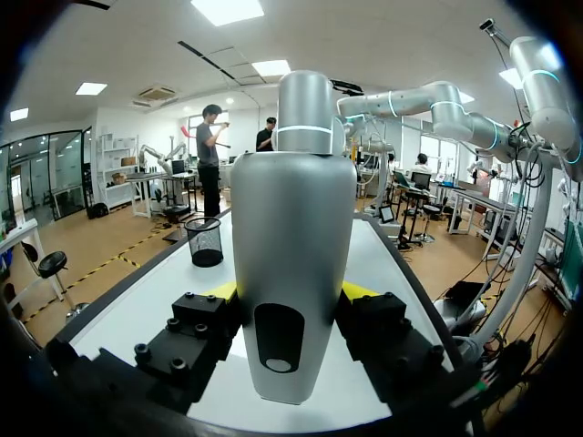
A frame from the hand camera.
the spot at pixel (182, 184) camera distance (m): 3.07
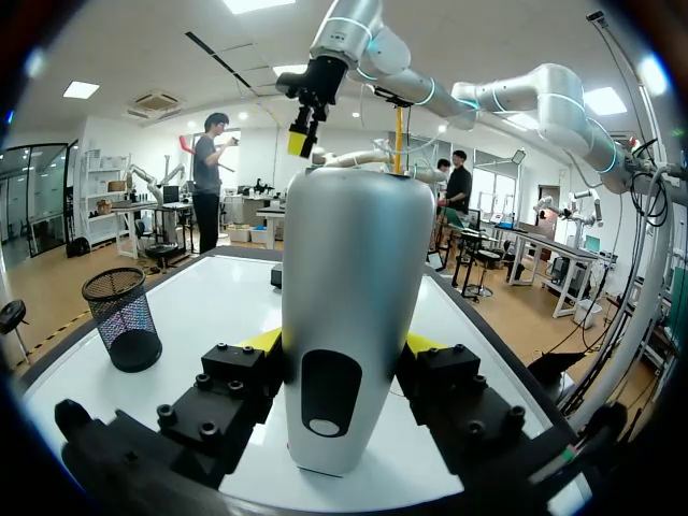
the spot at pixel (280, 94) camera distance (m): 3.05
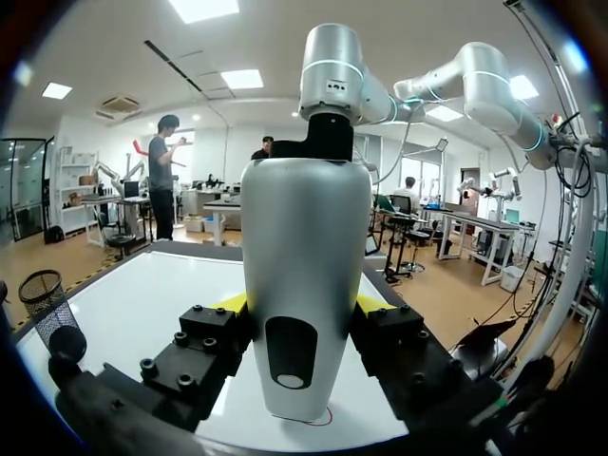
the spot at pixel (440, 296) camera distance (m): 1.61
